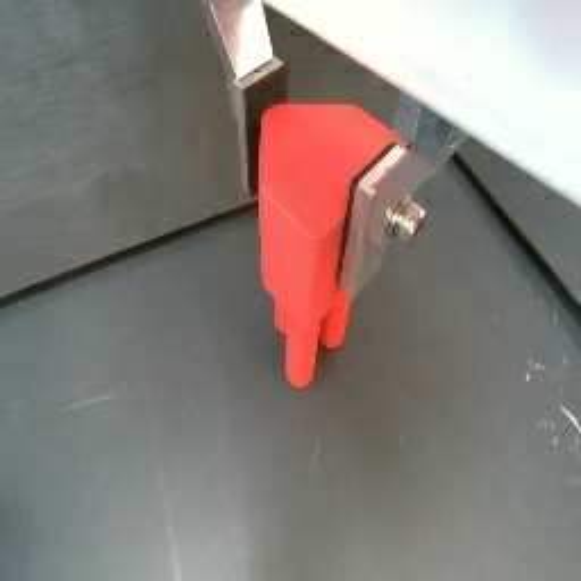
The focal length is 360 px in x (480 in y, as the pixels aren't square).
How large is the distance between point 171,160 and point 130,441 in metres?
0.131

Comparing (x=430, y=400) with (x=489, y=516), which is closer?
(x=489, y=516)

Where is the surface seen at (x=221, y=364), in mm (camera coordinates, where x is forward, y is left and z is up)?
(203, 36, -31)

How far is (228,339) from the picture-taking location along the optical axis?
21.0cm

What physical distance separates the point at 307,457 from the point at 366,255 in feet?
0.298

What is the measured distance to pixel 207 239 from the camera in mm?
244

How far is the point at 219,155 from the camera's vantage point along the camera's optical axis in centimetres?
23.8

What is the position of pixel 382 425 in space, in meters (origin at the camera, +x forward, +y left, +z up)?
(0.189, -0.053, -0.053)

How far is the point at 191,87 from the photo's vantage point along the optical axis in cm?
22.5

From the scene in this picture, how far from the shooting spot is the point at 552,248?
22.6 cm

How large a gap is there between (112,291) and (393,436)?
0.592 feet

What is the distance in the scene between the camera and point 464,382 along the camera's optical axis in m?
0.200

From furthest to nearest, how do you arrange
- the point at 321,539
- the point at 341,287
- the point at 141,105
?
the point at 141,105
the point at 321,539
the point at 341,287

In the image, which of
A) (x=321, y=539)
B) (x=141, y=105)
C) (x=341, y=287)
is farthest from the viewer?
(x=141, y=105)

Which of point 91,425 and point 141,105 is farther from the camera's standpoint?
point 141,105

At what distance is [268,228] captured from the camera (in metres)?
0.134

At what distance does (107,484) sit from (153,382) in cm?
4.4

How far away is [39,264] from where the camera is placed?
0.216 meters

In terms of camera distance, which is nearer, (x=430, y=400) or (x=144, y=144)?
(x=430, y=400)

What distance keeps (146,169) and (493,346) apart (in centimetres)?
22.9

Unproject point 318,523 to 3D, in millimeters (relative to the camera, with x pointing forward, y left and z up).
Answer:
(168, -17, -82)

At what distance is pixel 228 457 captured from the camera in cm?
18.1

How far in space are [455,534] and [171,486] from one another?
13.7 centimetres
